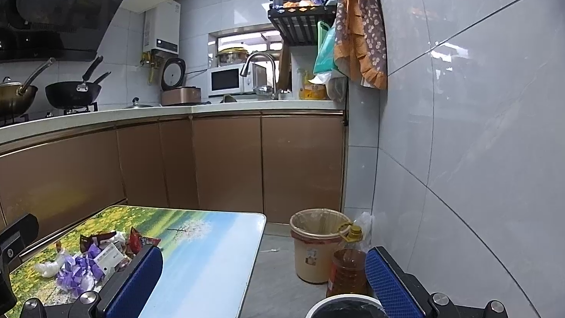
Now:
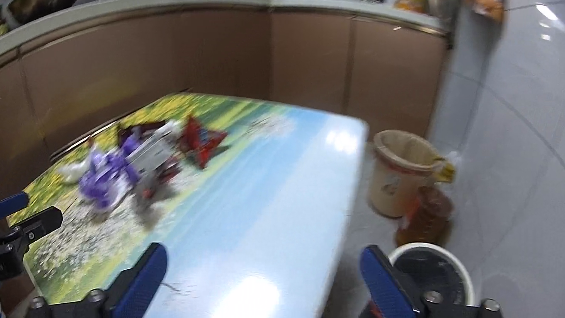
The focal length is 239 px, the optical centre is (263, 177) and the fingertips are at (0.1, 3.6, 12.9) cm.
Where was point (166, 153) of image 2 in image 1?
[120, 256]
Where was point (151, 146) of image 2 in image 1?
[110, 251]
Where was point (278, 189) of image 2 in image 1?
[198, 276]
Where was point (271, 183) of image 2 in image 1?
[193, 272]
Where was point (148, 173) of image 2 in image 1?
[109, 270]
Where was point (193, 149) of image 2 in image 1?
[136, 253]
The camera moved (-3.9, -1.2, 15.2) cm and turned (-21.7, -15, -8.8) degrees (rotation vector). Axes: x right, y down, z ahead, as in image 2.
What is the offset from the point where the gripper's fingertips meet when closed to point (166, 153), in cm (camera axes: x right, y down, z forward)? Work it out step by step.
Match in image 1: (120, 256)
Lens distortion: too large to triangulate
Depth by eye ≈ 28.6 cm
Right of the camera ≈ -12.5 cm
Down from the camera ≈ -3.2 cm
Offset = (right, down, depth) - fingertips = (-12.5, -3.2, 28.6) - (0.1, 3.6, 12.9) = (-12.6, -6.8, 15.7) cm
Would closing now pinch that exact spot? no
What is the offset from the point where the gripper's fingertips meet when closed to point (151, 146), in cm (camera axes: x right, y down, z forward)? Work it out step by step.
Match in image 1: (110, 251)
Lens distortion: too large to triangulate
Depth by eye ≈ 27.8 cm
Right of the camera ≈ -14.3 cm
Down from the camera ≈ -4.1 cm
Offset = (right, down, depth) - fingertips = (-14.3, -4.1, 27.8) - (0.1, 3.6, 12.9) = (-14.4, -7.7, 14.9) cm
Would closing now pinch that exact spot? no
